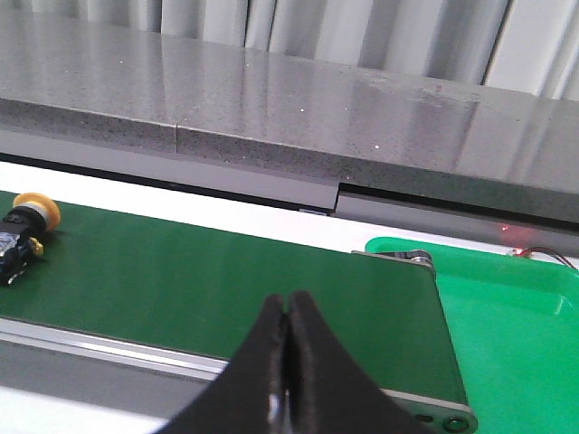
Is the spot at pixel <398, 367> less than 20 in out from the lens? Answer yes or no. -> yes
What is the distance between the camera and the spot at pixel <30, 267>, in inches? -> 13.6 in
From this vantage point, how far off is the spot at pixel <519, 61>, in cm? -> 108.6 cm
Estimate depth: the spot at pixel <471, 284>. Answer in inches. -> 20.3 in
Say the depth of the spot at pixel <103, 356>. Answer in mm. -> 300 mm
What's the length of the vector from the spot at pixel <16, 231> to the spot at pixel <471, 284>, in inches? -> 18.0 in
